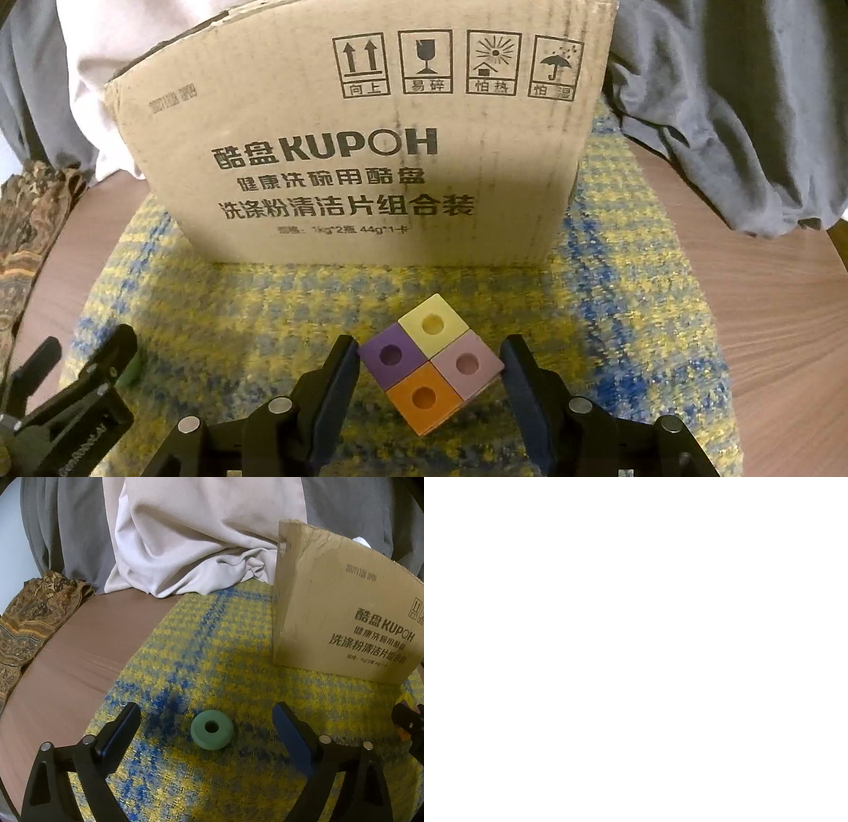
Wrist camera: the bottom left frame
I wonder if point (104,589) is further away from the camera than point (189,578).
yes
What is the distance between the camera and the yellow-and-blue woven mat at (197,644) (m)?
approximately 0.225 m
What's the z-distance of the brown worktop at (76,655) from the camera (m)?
approximately 0.230 m
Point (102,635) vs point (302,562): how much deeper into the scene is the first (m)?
approximately 0.155 m
